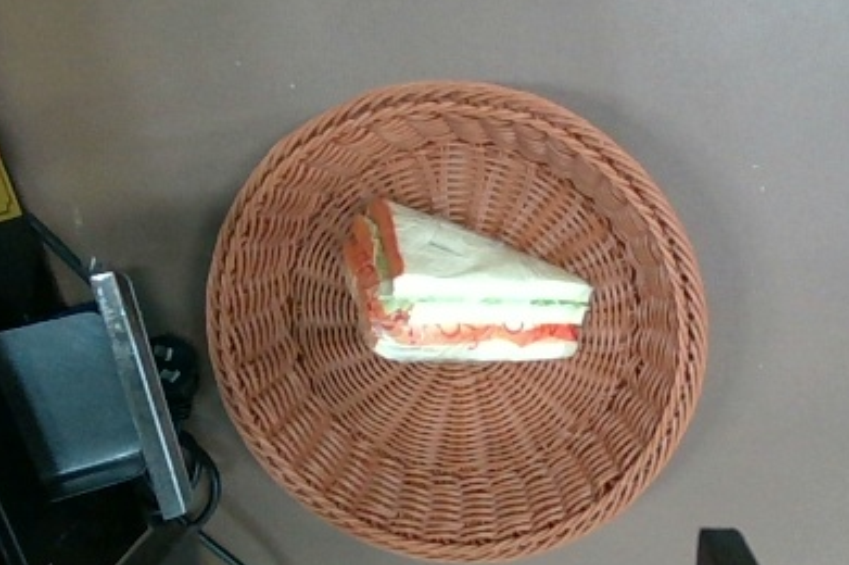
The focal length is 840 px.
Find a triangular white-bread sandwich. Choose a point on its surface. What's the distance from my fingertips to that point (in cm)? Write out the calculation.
Where the fingertips would meet: at (455, 539), depth ≈ 16.3 cm
Triangular white-bread sandwich: at (441, 290), depth ≈ 42.0 cm
Forward = object depth - fingertip depth = 42.0 - 16.3 = 25.7 cm
Right of the fingertips ≈ -2.6 cm
Down from the fingertips ≈ -4.2 cm
Straight-line distance = sqrt(forward^2 + right^2 + down^2) = sqrt(25.7^2 + (-2.6)^2 + (-4.2)^2) = 26.2 cm
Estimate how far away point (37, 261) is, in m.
0.541
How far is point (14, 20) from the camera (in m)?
0.515
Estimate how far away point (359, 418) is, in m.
0.551
